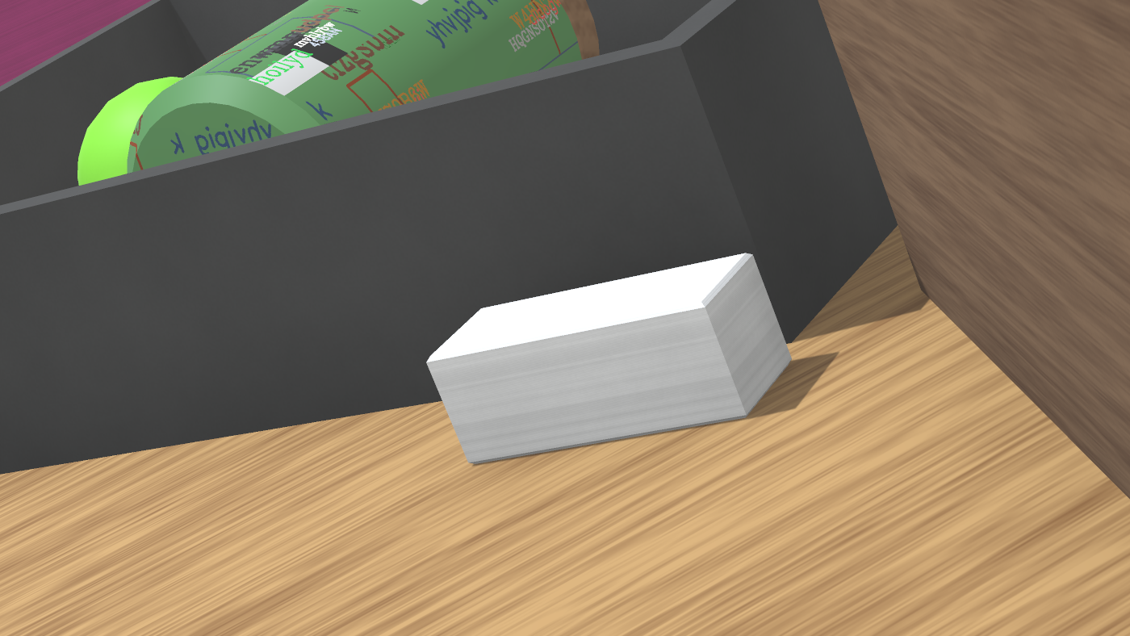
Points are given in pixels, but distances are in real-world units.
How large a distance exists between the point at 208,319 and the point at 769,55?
172 millimetres

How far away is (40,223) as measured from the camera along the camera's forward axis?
2.301ft

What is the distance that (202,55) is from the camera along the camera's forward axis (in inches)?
40.65

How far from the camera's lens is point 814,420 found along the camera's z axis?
0.55 metres

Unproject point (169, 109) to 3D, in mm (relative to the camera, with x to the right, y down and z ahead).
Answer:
(-111, -58, 728)

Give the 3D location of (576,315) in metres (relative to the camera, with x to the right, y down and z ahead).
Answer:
(0.003, 0.000, 0.585)

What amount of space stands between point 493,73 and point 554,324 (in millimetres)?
204

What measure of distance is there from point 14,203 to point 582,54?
199mm

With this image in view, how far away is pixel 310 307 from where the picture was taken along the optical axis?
0.67 meters

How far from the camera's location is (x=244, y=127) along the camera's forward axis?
28.24 inches

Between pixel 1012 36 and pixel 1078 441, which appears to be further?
pixel 1078 441

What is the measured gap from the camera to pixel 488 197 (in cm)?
62.6

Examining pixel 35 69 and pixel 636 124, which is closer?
pixel 636 124

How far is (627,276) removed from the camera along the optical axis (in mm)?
617

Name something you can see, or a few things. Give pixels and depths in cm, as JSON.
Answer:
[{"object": "block", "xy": [612, 361], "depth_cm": 57.6}]

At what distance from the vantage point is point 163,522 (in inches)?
25.74

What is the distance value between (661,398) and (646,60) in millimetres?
77

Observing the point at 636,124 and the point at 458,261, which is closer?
the point at 636,124
